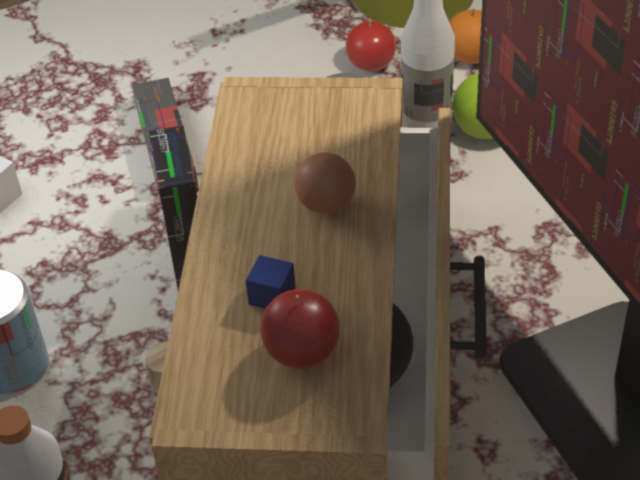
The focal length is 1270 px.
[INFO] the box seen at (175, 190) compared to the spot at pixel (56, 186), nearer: box seen at (175, 190)
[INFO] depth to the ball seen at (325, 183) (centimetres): 113.7
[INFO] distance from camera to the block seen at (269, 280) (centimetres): 108.0
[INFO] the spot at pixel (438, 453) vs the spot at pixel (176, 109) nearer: spot at pixel (438, 453)
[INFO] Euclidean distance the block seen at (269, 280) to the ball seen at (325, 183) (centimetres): 11.3
